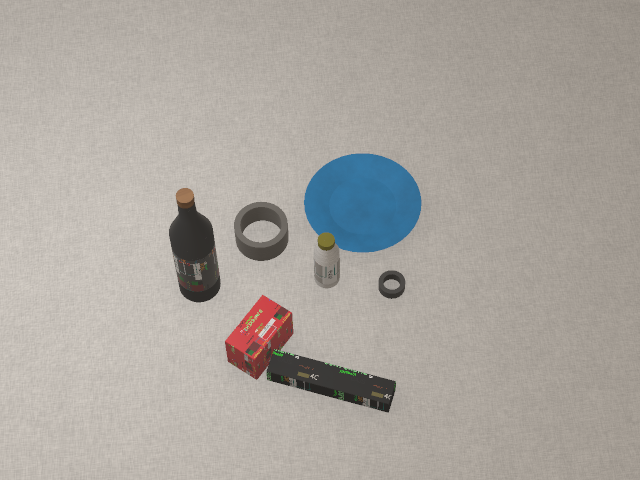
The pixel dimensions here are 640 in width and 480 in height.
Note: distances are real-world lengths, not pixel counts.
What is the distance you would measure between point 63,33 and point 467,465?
121.7cm

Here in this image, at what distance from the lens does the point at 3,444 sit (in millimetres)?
2570

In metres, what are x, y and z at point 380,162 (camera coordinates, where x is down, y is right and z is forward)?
(-0.147, 0.115, 2.840)

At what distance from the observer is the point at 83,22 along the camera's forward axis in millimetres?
3043

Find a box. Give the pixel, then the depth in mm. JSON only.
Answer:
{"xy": [331, 380], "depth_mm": 2583}

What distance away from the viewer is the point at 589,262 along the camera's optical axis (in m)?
2.737

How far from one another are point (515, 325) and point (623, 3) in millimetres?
786

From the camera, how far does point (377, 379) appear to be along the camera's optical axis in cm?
258.2

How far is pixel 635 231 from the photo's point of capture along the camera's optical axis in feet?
9.088

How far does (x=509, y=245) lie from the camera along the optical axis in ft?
9.050

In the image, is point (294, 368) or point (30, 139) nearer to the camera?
point (294, 368)

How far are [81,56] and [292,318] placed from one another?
0.765 m

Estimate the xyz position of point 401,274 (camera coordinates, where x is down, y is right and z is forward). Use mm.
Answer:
(63, 148, 2708)

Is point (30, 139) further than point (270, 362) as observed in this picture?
Yes

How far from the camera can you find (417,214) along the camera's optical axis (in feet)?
9.109

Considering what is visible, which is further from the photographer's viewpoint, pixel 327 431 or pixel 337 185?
pixel 337 185

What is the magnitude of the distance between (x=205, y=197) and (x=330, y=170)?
24.2 cm

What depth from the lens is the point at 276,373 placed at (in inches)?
102.01
